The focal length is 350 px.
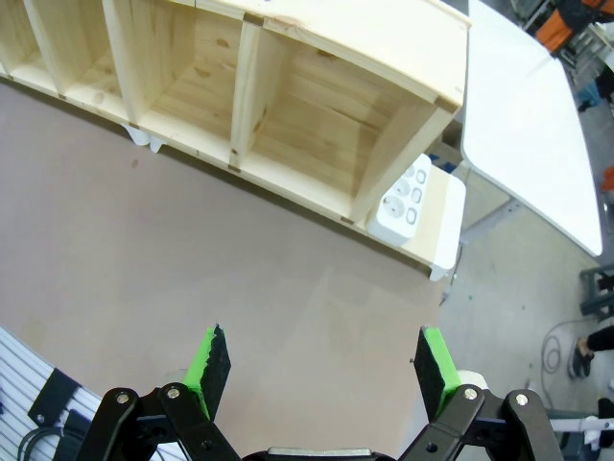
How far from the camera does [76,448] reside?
44.4 cm

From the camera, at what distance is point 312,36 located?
0.898ft

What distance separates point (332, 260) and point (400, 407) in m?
0.27

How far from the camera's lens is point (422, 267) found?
606mm

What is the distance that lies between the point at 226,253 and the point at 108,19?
37.9cm

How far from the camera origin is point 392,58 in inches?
11.02

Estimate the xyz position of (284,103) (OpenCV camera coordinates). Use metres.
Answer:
(-0.040, -0.233, 0.572)

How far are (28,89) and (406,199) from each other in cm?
82.2

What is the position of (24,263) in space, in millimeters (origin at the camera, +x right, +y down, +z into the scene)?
(-466, 43, 434)

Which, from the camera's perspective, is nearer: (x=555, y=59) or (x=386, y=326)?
(x=386, y=326)

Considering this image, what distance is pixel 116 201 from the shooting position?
1.684 feet

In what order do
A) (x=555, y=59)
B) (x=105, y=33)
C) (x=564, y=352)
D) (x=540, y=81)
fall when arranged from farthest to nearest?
1. (x=564, y=352)
2. (x=555, y=59)
3. (x=540, y=81)
4. (x=105, y=33)

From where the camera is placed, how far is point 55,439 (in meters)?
0.44

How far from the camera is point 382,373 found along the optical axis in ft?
1.71

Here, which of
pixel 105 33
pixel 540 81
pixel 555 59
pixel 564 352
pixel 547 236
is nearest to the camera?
pixel 105 33

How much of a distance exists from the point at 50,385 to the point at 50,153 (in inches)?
17.10

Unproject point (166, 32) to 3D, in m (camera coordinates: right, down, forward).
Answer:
(-0.214, -0.312, 0.433)

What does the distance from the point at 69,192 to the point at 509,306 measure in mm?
2054

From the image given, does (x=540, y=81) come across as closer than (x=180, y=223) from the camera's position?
No

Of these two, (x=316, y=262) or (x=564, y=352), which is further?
(x=564, y=352)

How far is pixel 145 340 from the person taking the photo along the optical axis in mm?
452

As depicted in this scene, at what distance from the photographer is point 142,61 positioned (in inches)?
16.54

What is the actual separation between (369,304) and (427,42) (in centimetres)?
40.1
